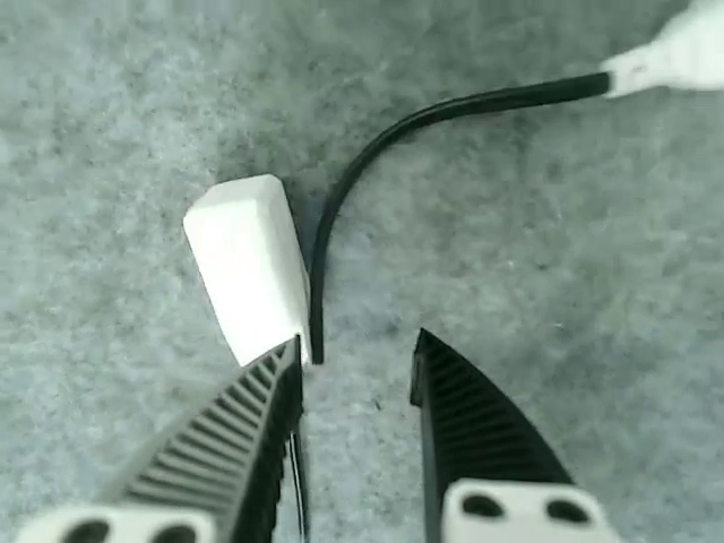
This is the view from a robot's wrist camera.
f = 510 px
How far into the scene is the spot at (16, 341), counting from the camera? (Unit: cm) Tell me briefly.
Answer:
Close to 16.0 cm.
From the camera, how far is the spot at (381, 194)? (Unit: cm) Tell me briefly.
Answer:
14.9 cm or so.
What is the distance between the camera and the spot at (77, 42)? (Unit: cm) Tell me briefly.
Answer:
I'd say 13.2 cm.
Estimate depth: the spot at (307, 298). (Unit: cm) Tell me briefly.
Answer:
It's about 15.1 cm away.
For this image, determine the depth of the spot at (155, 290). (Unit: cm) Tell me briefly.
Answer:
The spot at (155, 290) sits about 15.6 cm away.
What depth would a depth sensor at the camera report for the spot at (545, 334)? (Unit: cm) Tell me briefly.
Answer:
The spot at (545, 334) sits about 16.7 cm away.
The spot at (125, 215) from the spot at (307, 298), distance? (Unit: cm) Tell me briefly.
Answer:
Best guess: 5.7 cm.
